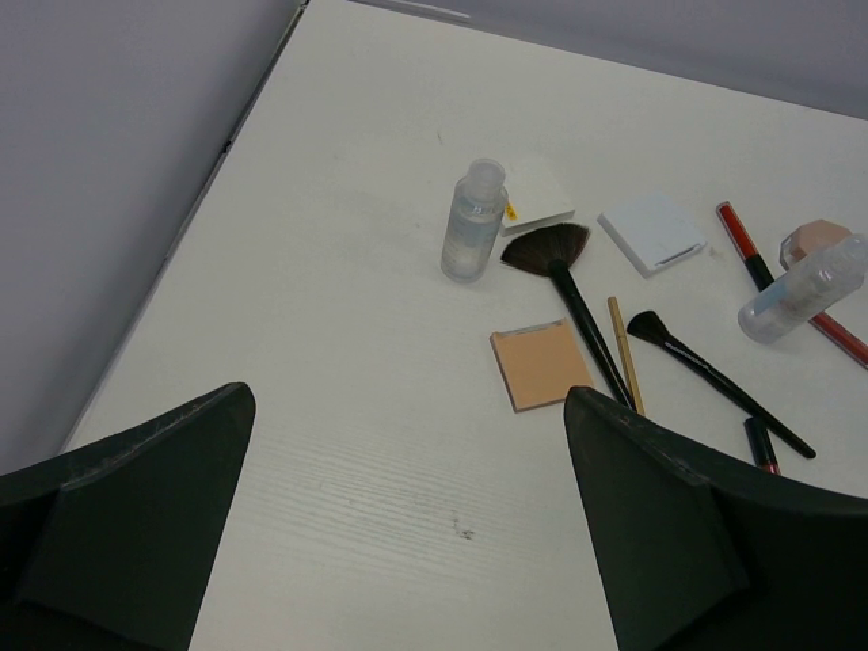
Prompt: After going 11 cm forward, am I still short of the long black brush at [547, 251]? (yes/no)
Response: Yes.

Prompt: For alignment with the bottle at [830, 271], what lateral step should the arm take? Tell me briefly.
Response: Looks like 29.6 cm to the right.

Prompt: Please estimate how far the bottle at [830, 271] lies ahead of the gripper tips along its pointing axis. Tell me briefly.
Response: 19.6 cm ahead.

Prompt: Where does the long black brush at [547, 251] sit, left or right, with respect to the gripper? Tell me briefly.
Response: My answer: right.

